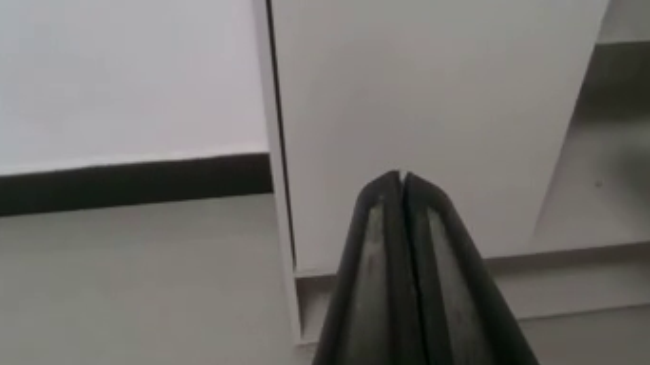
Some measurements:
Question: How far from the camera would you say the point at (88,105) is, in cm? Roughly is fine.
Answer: approximately 84 cm

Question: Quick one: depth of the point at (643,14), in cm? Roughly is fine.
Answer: approximately 60 cm

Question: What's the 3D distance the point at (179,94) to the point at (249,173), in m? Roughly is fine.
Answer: approximately 0.16 m

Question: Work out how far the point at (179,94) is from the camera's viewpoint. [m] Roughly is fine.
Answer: approximately 0.84 m

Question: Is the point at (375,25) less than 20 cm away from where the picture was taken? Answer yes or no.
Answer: no

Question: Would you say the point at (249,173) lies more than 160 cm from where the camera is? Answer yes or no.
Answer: no

